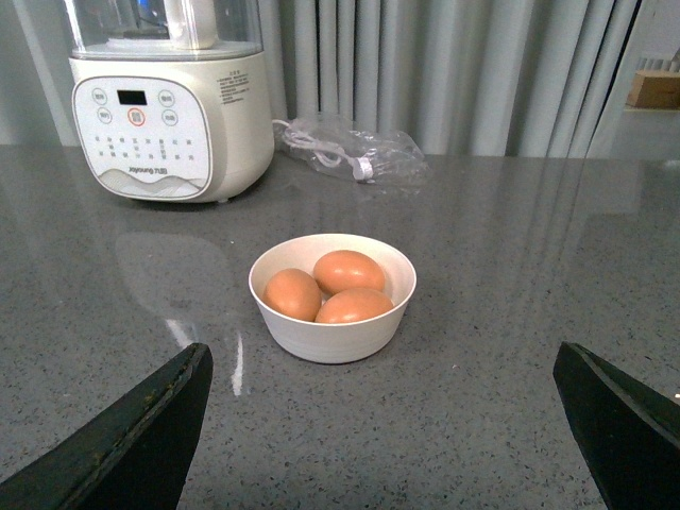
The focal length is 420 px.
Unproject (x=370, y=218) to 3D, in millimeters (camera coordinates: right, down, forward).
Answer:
(34, -49, 490)

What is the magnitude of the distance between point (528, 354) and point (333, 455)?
15.8 cm

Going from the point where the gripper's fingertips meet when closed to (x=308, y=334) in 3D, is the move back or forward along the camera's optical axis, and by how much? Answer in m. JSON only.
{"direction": "forward", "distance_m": 0.161}

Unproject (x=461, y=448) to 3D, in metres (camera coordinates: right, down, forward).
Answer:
(0.067, 0.104, 0.232)

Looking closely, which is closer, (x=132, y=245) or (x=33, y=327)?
(x=33, y=327)

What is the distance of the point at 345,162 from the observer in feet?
2.048

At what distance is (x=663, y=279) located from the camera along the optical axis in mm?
381

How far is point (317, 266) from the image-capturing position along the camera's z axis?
334 mm

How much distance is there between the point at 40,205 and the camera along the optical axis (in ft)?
1.690

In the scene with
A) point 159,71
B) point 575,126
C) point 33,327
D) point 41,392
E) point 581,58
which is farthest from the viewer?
point 575,126

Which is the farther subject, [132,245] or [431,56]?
[431,56]

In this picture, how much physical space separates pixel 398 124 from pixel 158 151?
0.398 meters

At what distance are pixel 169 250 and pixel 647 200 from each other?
1.914 ft

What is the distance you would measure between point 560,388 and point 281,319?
18.7 cm

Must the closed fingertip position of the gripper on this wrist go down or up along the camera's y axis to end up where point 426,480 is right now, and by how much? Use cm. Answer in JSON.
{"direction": "down", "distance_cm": 9.1}

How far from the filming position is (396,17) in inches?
23.77

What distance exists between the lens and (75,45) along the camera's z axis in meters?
0.432

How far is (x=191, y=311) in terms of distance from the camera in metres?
0.336

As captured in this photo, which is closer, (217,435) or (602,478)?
(602,478)

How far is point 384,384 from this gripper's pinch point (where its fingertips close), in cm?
18.3

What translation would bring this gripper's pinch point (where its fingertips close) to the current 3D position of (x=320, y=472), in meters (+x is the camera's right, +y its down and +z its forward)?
(-0.019, 0.088, 0.120)

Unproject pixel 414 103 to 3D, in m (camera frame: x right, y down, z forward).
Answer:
(0.122, -0.260, 0.697)

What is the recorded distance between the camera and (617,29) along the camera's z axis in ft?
1.946

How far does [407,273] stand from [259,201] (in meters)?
0.278

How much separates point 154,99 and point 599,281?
18.08 inches

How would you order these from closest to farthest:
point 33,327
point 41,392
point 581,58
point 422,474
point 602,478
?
point 602,478
point 422,474
point 41,392
point 33,327
point 581,58

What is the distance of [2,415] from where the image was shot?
249 mm
